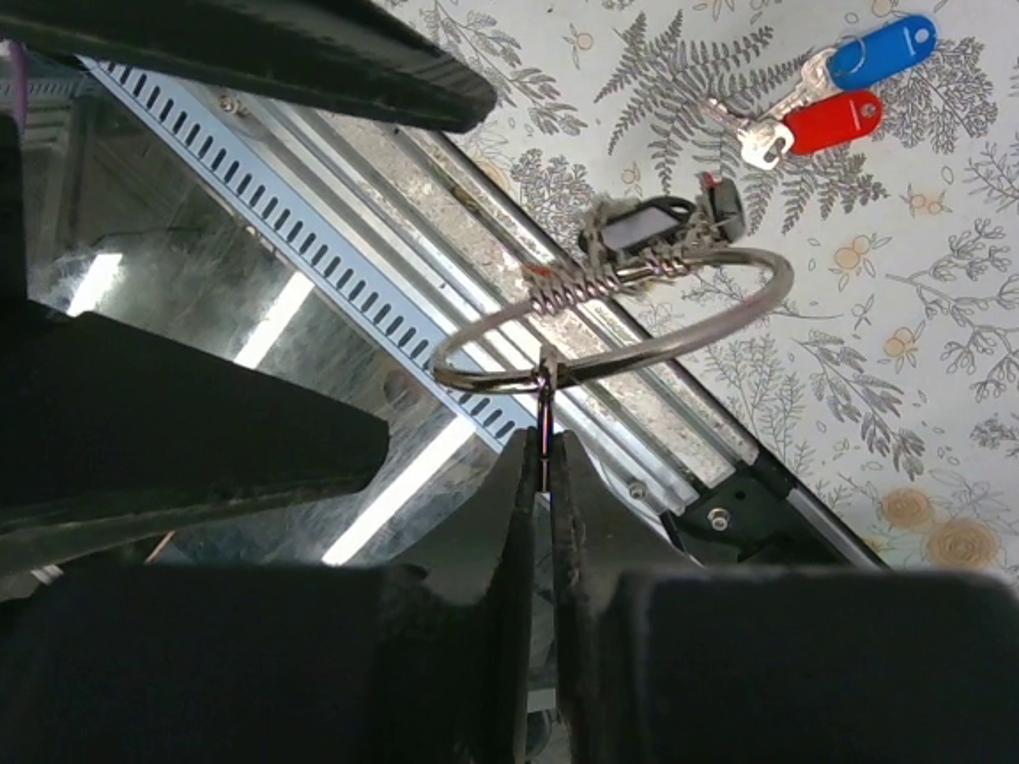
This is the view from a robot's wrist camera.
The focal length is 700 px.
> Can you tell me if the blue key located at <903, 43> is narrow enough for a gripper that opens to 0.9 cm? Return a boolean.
False
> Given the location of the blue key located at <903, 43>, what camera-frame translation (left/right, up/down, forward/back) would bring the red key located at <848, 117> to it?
2.1 cm right, 3.1 cm up, 1.1 cm back
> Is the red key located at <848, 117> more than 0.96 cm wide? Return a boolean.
True
